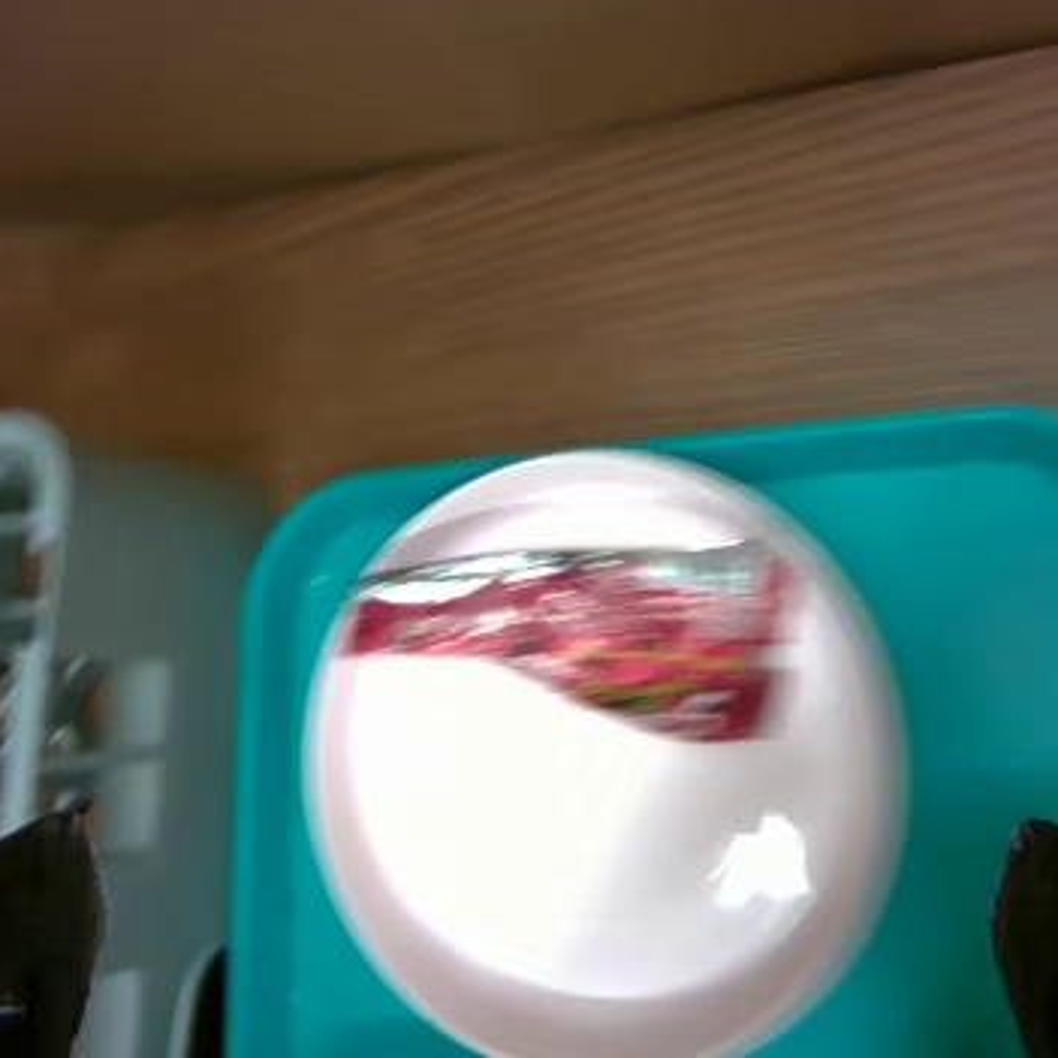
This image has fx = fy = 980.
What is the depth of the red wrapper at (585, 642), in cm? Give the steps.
Physical span ~ 13.9 cm
Opposite edges: (348, 642), (776, 642)
Span in pixels = 776 - 348 = 428 px
Distance from the camera = focal length * physical span / span in pixels = 980 * 13.9 / 428 = 31.8 cm
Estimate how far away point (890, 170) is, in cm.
32.1
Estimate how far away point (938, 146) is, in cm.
31.7
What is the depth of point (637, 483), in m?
0.31
